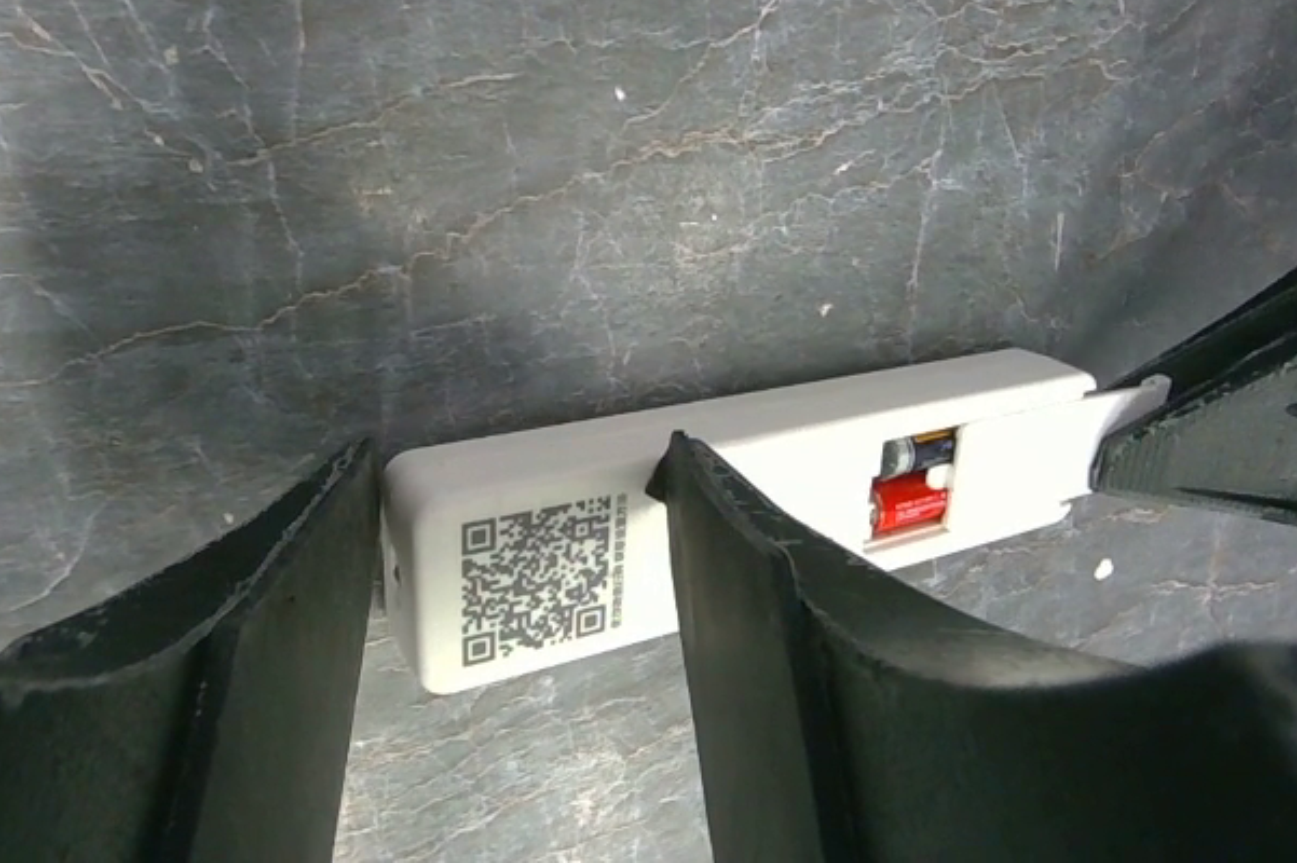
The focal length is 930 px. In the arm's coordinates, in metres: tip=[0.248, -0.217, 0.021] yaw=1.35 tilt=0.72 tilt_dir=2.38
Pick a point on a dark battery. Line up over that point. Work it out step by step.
Dark battery: pixel (922, 451)
Where the gripper would land: (520, 467)
Offset right in the image ≈ 0.080 m
Offset up in the image ≈ -0.008 m
Image right, in the arm's axes = (cos(yaw), sin(yaw)) = (cos(1.35), sin(1.35)) = (0.219, 0.976)
Image up, in the arm's axes = (-sin(yaw), cos(yaw)) = (-0.976, 0.219)
Move = offset right · image right + offset up · image up = 0.080 · (0.219, 0.976) + (-0.008) · (-0.976, 0.219) = (0.025, 0.076) m
Target = tip + move = (0.248, -0.217) + (0.025, 0.076) = (0.273, -0.141) m
Distance to move = √(0.025² + 0.076²) = 0.080 m
Lined up already (within 0.02 m)? 0.080 ≥ 0.02, so no
